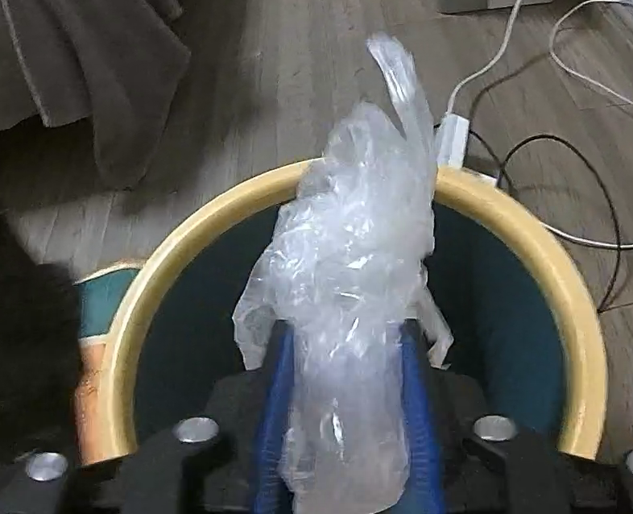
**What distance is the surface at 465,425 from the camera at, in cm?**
8.1 centimetres

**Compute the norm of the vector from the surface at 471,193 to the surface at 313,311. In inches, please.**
6.8 inches

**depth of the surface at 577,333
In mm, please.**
208 millimetres

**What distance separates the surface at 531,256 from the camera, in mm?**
239 millimetres

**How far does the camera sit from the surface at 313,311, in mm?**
121 millimetres

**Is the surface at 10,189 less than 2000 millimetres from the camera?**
yes

